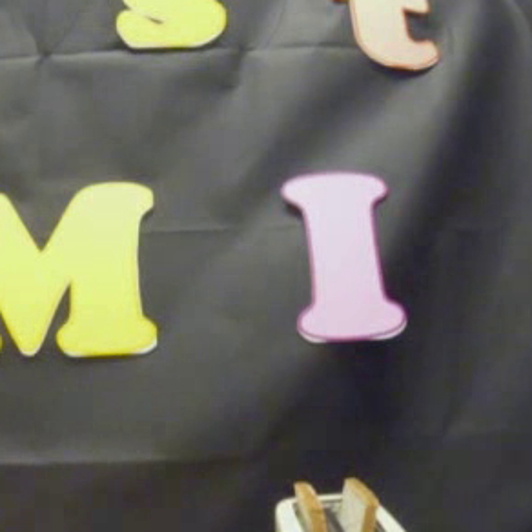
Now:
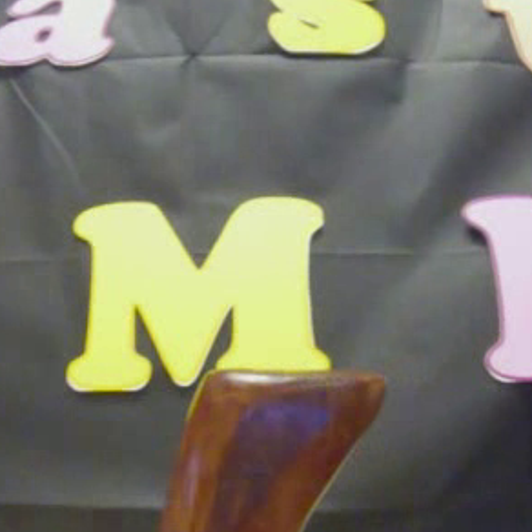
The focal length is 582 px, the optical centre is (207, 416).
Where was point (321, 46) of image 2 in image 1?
[163, 41]
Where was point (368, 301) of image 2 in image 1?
[193, 273]
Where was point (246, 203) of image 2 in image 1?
[85, 189]
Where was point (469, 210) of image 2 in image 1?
[287, 188]
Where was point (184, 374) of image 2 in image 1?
[29, 345]
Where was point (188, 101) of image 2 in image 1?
[39, 97]
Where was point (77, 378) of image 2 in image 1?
out of view
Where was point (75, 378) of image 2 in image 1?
out of view
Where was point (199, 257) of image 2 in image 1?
[42, 240]
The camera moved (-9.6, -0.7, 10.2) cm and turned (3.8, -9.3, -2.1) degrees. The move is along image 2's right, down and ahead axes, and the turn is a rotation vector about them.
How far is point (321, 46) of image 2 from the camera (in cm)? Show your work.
In image 1: (163, 41)
Lens distortion: too large to triangulate
Depth ≈ 73.3 cm
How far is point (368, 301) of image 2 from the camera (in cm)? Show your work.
In image 1: (193, 273)
Lens distortion: too large to triangulate
Depth ≈ 73.8 cm
